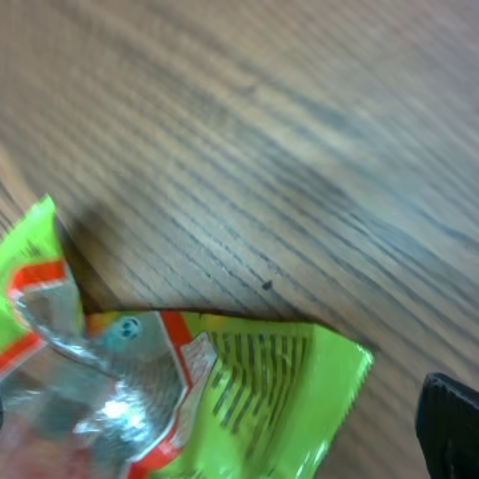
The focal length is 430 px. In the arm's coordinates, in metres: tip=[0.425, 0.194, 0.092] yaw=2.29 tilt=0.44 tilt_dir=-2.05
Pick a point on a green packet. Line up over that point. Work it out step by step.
Green packet: pixel (149, 393)
Where the gripper would land: (244, 312)
Offset right in the picture ≈ -0.041 m
Offset up in the picture ≈ -0.036 m
Picture right, in the arm's axes = (cos(yaw), sin(yaw)) = (cos(2.29), sin(2.29)) = (-0.659, 0.752)
Picture up, in the arm's axes = (-sin(yaw), cos(yaw)) = (-0.752, -0.659)
Move = offset right × picture right + offset up × picture up = -0.041 × (-0.659, 0.752) + (-0.036) × (-0.752, -0.659) = (0.054, -0.007) m
New position = tip + move = (0.425, 0.194) + (0.054, -0.007) = (0.479, 0.187) m
Length of the move = √(0.054² + (-0.007)²) = 0.054 m
Lined up before the move (within 0.02 m)? 0.054 ≥ 0.02, so no
